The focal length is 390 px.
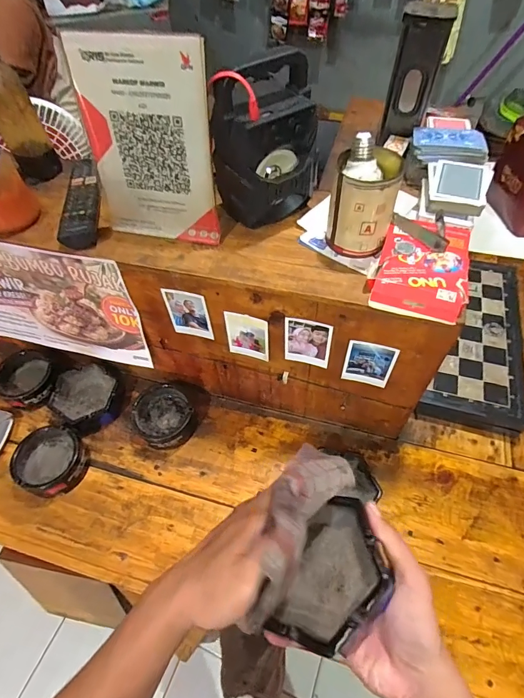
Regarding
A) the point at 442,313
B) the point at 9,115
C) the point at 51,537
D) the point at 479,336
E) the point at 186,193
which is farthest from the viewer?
the point at 479,336

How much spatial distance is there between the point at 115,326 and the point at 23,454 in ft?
0.849

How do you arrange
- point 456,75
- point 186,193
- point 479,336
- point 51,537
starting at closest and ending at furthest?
point 186,193 < point 51,537 < point 479,336 < point 456,75

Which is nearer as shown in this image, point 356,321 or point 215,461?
point 356,321

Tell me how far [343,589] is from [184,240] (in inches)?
16.45

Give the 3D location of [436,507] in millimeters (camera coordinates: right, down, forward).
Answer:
(261, 237, 589)

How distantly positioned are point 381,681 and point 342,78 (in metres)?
2.549

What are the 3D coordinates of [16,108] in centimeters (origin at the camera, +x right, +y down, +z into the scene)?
(-33.0, -32.4, 53.0)

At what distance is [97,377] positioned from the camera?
72.8 centimetres

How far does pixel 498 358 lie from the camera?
68.3 centimetres

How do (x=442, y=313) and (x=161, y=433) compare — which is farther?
(x=161, y=433)

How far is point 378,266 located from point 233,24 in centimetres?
233.1

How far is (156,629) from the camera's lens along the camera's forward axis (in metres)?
0.296

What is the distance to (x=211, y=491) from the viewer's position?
0.621 metres

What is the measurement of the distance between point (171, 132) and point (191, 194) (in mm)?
67

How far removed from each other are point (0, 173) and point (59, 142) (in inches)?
12.17

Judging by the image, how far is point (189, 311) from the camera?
53.3cm

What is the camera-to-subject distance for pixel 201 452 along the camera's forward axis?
2.155 ft

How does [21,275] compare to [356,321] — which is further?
[21,275]

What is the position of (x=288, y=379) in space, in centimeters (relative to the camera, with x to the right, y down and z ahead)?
(4.1, 4.7, 60.7)

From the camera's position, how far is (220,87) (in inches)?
15.96

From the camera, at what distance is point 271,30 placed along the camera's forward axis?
2005 millimetres

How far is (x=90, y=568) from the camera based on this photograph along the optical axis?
57.0 cm
